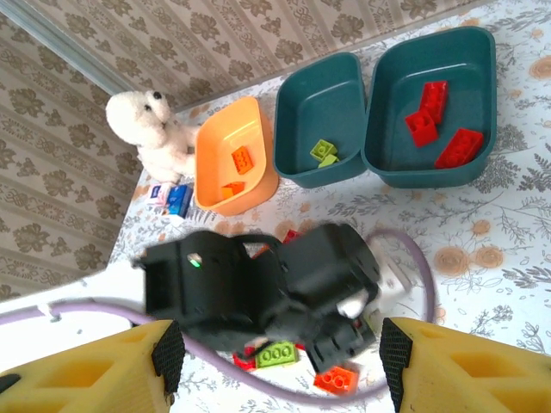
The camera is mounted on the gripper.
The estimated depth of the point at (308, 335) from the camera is 30.2 centimeters.
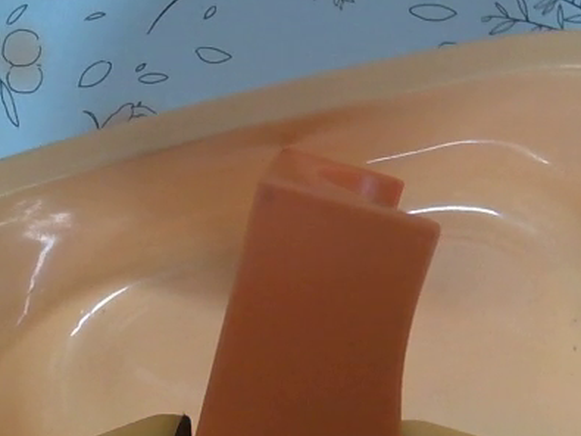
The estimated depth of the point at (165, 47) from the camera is 14.7 centimeters.
